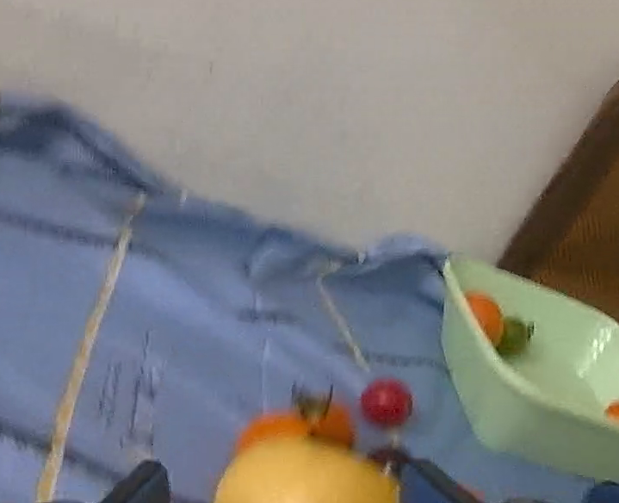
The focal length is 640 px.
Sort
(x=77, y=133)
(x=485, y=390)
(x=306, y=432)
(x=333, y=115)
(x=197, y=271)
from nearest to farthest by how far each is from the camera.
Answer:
(x=306, y=432) < (x=485, y=390) < (x=197, y=271) < (x=77, y=133) < (x=333, y=115)

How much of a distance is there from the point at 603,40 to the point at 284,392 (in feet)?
1.205

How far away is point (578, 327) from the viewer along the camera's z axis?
1.540ft

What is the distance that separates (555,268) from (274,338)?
29.0 centimetres

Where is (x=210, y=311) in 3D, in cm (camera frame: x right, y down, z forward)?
(-5.2, 3.1, 33.6)

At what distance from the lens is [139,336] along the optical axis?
294mm

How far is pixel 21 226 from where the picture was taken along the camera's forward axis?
0.330m

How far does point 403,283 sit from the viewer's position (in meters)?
0.492

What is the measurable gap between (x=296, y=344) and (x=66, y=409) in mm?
150

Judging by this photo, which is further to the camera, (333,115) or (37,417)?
(333,115)

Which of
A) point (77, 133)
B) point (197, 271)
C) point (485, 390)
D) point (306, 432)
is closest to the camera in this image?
point (306, 432)

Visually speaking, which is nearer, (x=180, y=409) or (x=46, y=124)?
(x=180, y=409)

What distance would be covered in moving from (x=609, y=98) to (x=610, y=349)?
0.194m

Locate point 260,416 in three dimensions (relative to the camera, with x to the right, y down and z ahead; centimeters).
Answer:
(-2.0, 6.7, 25.5)

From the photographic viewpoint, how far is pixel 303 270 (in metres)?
0.447

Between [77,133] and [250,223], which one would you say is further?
[250,223]

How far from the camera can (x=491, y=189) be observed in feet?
1.627

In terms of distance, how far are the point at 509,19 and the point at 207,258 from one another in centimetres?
27.3

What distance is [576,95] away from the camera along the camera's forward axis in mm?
466

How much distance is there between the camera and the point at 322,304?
41.9 centimetres

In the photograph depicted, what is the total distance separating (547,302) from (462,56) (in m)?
0.194

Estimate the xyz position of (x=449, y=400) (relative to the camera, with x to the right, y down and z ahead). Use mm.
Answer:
(84, 87, 367)

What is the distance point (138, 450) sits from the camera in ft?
0.748
